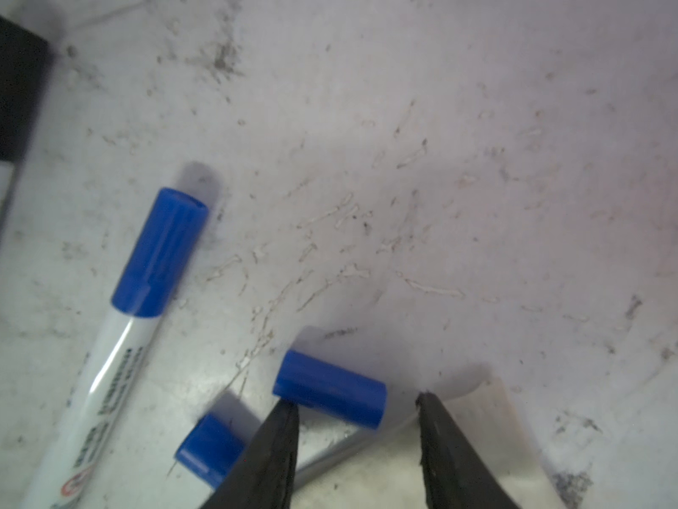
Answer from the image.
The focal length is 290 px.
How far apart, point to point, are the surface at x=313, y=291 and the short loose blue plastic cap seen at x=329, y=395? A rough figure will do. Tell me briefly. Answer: Just about 3 cm.
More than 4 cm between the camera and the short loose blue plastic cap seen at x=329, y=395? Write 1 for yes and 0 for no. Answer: 1
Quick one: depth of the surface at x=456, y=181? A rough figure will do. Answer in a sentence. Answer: I'd estimate 9 cm.
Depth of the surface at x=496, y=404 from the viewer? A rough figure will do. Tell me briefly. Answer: Looks like 10 cm.
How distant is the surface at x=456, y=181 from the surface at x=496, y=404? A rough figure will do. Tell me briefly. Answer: approx 7 cm
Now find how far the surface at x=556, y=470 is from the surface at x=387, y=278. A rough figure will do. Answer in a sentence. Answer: The distance is about 9 cm.
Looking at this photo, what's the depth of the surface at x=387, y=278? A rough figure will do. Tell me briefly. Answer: Depth: 9 cm.
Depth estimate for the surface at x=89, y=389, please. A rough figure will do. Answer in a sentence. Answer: Its depth is about 9 cm.
